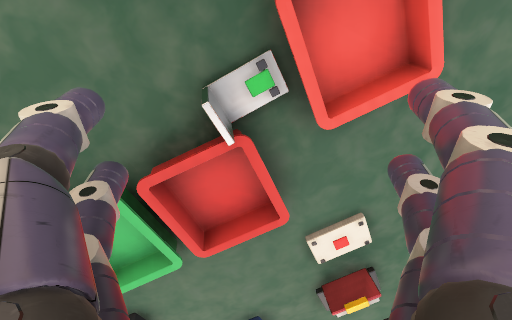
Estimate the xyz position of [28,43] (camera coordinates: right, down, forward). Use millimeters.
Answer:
(-206, -105, 244)

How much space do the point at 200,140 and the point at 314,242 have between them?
0.247 meters

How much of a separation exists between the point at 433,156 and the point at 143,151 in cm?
39.9

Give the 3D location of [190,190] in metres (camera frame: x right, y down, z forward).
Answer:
(-0.086, 0.040, 0.354)

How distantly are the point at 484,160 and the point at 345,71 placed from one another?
9.22 inches

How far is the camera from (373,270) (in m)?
0.509

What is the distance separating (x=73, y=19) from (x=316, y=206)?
0.363 m

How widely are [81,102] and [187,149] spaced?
0.164 m

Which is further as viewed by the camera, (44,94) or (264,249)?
(264,249)

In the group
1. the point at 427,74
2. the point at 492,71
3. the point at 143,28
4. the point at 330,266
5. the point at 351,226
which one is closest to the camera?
the point at 143,28

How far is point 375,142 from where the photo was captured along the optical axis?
0.364m

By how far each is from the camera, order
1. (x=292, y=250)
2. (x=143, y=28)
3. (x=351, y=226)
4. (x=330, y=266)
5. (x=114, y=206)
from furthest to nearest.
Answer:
1. (x=330, y=266)
2. (x=292, y=250)
3. (x=351, y=226)
4. (x=143, y=28)
5. (x=114, y=206)

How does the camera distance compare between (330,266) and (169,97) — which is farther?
(330,266)

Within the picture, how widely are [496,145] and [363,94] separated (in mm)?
213

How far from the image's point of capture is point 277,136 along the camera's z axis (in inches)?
13.21

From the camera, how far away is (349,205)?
420 millimetres

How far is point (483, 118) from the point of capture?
0.118 meters

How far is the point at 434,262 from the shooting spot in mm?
66

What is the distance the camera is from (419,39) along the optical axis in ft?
0.899

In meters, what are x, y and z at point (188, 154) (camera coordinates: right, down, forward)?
(-0.079, -0.006, 0.316)

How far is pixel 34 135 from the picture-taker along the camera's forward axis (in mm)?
116

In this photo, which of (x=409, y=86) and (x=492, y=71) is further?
(x=492, y=71)

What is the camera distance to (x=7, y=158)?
0.096 metres
